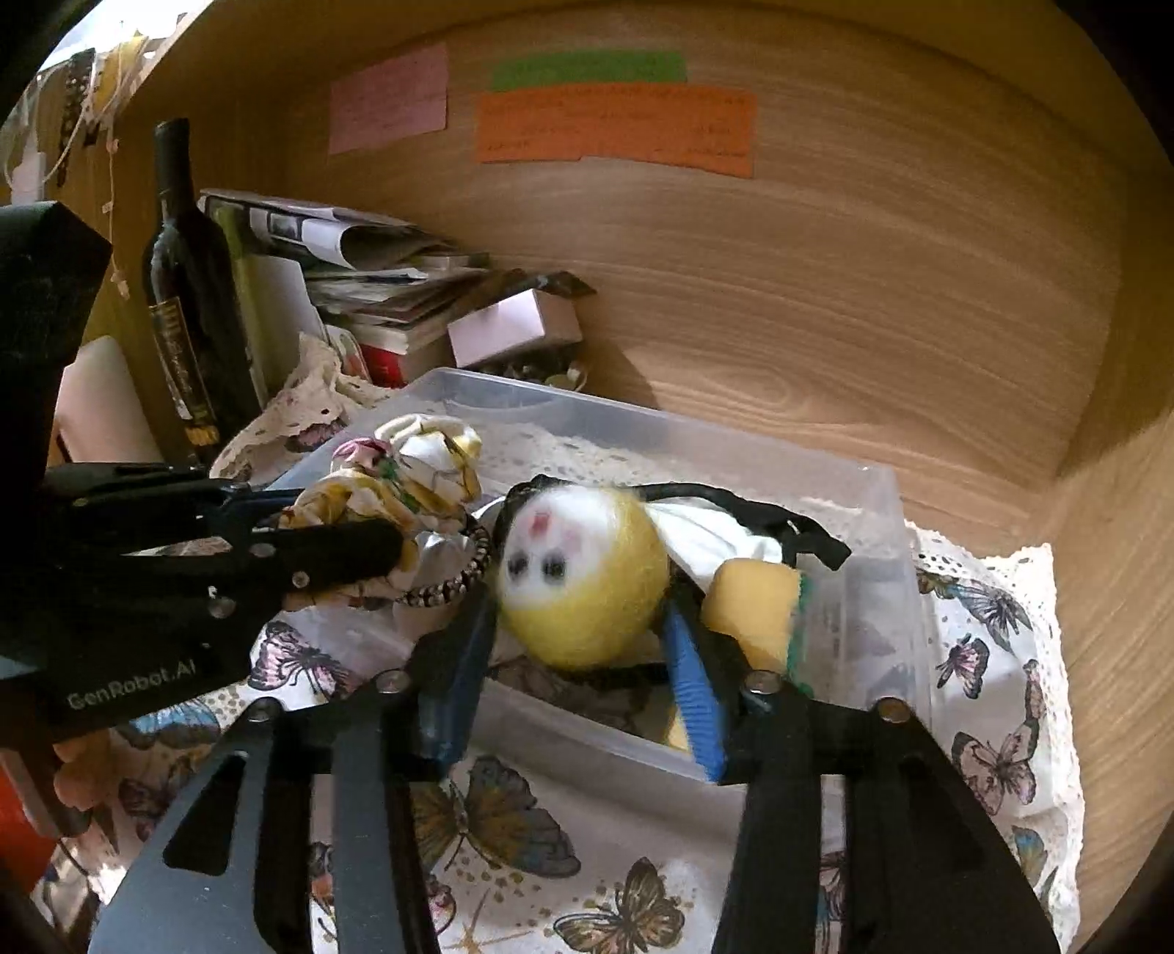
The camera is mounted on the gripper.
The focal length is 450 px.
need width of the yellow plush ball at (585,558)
0.041 m
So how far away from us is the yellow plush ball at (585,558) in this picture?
0.104 m
